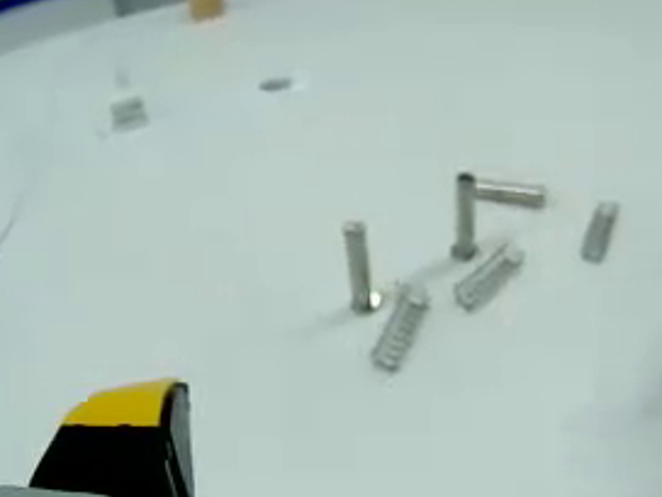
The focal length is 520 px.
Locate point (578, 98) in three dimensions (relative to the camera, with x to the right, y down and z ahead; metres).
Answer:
(0.255, -0.152, 0.475)

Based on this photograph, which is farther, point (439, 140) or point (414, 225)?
point (439, 140)

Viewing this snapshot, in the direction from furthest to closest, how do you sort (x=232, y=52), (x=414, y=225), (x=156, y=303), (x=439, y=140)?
(x=232, y=52)
(x=439, y=140)
(x=414, y=225)
(x=156, y=303)

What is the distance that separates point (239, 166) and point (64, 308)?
0.636 feet

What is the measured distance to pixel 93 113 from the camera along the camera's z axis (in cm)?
56.3

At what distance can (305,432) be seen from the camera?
0.793 ft

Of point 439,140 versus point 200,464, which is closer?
point 200,464

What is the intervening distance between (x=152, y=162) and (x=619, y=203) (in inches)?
15.74

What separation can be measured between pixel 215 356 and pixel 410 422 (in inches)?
4.44

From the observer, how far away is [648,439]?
0.656 ft

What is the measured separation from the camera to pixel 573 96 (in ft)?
1.574

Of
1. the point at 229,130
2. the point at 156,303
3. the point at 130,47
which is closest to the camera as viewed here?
the point at 156,303

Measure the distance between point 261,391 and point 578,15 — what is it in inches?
30.24

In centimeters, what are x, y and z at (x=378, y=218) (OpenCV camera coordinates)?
(3.3, -2.1, 36.3)

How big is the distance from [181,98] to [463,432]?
1.577 feet

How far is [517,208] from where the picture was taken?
0.350m

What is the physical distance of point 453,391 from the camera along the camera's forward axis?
24.7cm

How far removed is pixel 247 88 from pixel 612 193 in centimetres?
40.5

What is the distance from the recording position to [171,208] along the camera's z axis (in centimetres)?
39.9

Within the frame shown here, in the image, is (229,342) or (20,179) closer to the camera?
(229,342)

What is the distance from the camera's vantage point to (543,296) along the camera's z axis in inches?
11.21

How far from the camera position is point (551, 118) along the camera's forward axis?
0.448 metres

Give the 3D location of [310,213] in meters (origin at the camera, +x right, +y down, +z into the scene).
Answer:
(-0.015, -0.025, 0.375)
